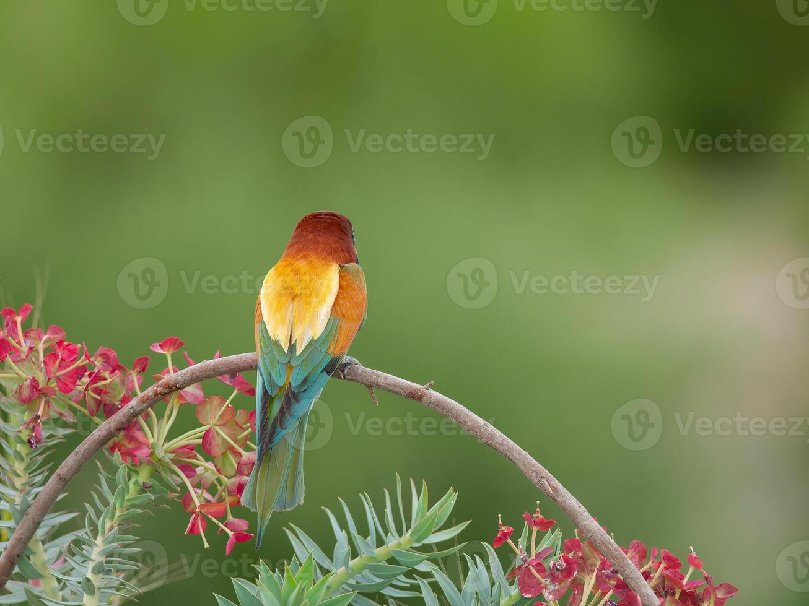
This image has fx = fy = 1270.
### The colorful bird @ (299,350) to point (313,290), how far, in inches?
The straight-line distance between the colorful bird @ (299,350) and point (313,290) is 2.6 inches.

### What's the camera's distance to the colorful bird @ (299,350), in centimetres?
Measured from the camera, the colorful bird @ (299,350) is 80.0 centimetres away.

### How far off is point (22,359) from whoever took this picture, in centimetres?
From the viewpoint of this photo, point (22,359) is 71.6 centimetres away.

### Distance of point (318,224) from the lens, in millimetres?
The camera sees point (318,224) at a depth of 933 millimetres.

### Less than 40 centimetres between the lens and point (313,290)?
no

